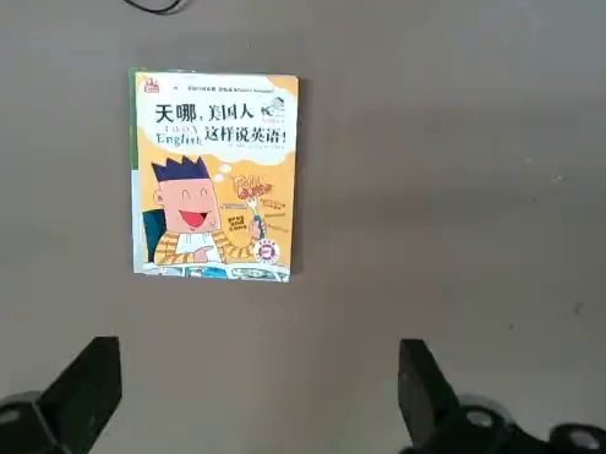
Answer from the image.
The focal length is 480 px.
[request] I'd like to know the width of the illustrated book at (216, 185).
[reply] 7.3 inches
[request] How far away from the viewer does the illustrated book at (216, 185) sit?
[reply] 21.1 inches
